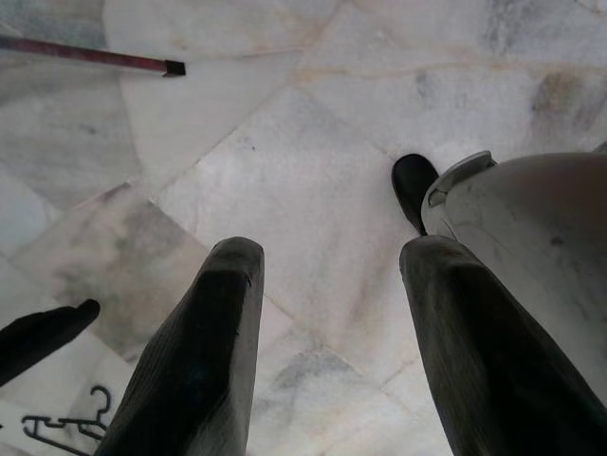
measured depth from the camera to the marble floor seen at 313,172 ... 0.620 m.
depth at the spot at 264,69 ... 0.605 m.
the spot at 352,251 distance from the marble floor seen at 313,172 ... 0.143 m.
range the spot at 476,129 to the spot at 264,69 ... 0.340 m.
